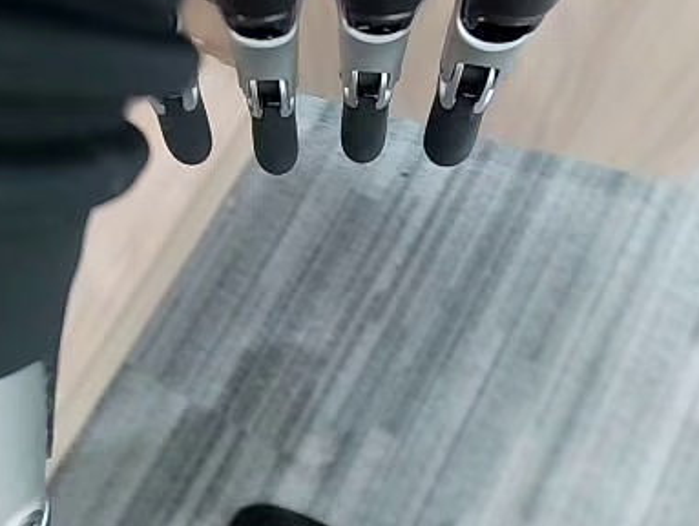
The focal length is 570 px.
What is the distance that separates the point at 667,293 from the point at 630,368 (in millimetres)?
85

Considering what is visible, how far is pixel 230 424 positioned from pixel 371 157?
0.436 m

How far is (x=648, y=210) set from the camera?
2.143 feet

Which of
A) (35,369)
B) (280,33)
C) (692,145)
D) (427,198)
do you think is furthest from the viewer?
(427,198)

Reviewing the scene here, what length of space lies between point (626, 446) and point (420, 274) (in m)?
0.245

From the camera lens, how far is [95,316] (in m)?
0.536

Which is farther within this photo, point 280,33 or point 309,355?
point 309,355

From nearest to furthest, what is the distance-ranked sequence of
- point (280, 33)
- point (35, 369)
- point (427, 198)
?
1. point (35, 369)
2. point (280, 33)
3. point (427, 198)

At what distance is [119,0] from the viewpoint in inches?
1.90

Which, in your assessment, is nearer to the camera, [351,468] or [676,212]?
[351,468]

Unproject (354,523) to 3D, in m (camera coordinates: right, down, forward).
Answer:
(0.004, 0.245, 0.545)

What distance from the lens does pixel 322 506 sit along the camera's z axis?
1.798 feet

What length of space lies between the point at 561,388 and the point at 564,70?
0.291m

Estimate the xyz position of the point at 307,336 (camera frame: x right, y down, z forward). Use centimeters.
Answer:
(-4.4, 7.6, 59.5)

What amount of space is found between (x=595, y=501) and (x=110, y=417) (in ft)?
1.548

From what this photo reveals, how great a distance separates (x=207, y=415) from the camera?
1.859 ft

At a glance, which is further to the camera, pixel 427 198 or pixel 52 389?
pixel 427 198

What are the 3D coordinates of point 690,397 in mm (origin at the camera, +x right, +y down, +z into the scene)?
(314, 127, 599)

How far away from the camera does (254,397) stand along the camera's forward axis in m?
0.574

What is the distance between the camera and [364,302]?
60.9cm

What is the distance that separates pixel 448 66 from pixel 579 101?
1.352ft

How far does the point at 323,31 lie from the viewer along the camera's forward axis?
521 mm

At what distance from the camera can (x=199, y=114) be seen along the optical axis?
0.501ft
